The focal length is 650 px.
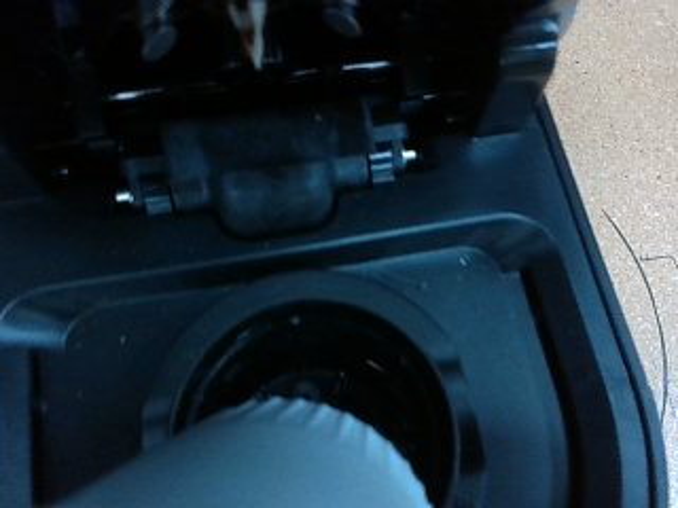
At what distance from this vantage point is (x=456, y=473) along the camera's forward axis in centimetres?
10.9

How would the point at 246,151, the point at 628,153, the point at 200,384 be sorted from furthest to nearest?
the point at 628,153
the point at 200,384
the point at 246,151

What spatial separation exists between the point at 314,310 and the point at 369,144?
0.039 meters

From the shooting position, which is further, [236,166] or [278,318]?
[278,318]

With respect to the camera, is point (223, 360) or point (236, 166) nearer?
point (236, 166)

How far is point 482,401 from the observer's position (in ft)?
0.401

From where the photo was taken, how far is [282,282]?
11.9cm

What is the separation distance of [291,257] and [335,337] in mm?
22

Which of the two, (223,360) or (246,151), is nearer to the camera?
(246,151)

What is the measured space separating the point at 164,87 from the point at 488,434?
9.2 centimetres

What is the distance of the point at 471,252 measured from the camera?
133mm

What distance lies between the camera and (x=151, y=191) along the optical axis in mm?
121

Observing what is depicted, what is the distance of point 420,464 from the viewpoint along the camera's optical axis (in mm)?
120

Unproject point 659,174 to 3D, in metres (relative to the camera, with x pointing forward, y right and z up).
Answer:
(0.445, 0.211, 0.054)

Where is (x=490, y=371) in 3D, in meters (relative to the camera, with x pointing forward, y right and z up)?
(0.124, 0.027, -0.023)

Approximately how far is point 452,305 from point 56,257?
0.075 metres

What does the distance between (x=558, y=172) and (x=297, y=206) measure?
53mm

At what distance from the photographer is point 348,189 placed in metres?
0.126

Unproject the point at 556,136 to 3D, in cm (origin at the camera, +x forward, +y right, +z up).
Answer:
(13.4, 4.2, 2.4)

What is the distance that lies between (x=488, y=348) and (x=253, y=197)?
5.3 centimetres

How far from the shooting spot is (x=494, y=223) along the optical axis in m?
0.127

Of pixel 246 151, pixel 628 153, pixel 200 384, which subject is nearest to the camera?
pixel 246 151

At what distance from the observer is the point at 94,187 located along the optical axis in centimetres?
12.4
